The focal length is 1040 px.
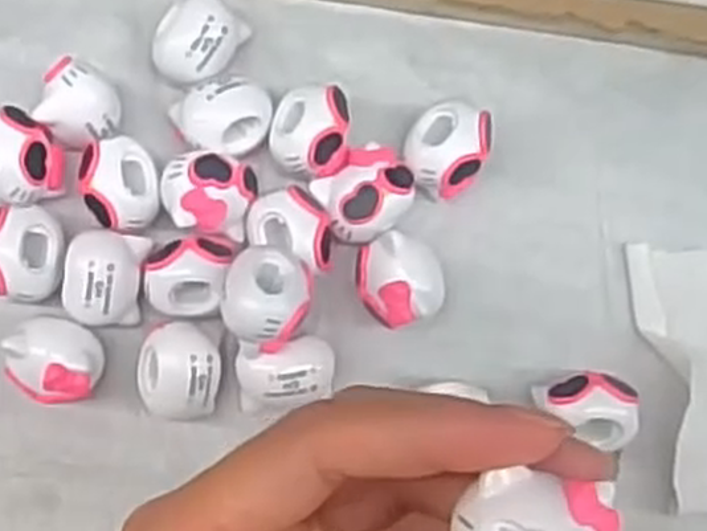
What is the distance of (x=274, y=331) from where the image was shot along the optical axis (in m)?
0.253

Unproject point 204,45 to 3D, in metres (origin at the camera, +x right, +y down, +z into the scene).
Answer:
(-0.040, -0.059, 0.277)

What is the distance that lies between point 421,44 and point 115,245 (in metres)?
0.106

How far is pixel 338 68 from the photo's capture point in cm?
30.0

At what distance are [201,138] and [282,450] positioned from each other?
0.122 m

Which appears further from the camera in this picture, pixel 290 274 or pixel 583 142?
pixel 583 142

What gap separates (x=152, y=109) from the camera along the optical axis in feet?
0.950

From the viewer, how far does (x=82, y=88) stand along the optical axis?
0.266 m

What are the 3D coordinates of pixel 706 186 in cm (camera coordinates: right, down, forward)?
(10.0, -2.2, 30.8)

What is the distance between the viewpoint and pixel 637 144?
1.001ft

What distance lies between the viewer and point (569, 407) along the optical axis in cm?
27.5

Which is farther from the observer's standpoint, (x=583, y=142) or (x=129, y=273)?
(x=583, y=142)

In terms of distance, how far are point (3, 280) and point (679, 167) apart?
19.1 cm

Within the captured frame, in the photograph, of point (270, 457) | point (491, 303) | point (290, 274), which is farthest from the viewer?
point (491, 303)

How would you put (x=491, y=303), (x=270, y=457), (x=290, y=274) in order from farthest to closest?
(x=491, y=303) → (x=290, y=274) → (x=270, y=457)

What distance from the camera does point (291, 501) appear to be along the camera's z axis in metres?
0.174

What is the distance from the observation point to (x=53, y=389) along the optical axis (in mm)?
261

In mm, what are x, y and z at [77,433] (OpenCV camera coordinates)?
(-74, 45, 273)

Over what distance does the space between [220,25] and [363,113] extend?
0.158 feet

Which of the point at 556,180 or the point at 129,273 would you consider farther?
the point at 556,180

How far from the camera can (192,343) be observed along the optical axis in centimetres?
26.5

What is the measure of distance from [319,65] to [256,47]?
0.019m

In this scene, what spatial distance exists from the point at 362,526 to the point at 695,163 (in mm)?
160
